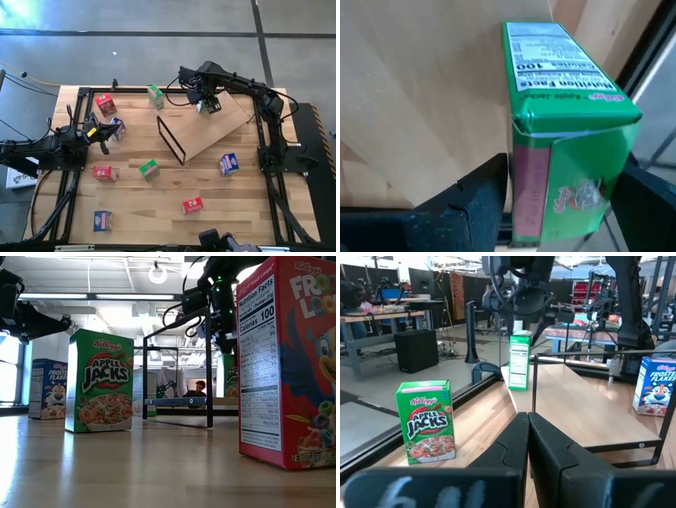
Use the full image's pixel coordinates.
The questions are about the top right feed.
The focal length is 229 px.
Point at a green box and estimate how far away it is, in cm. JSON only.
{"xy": [564, 133], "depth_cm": 6.9}
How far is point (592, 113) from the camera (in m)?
0.067
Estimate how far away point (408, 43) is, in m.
0.155
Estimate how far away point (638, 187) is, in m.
0.077
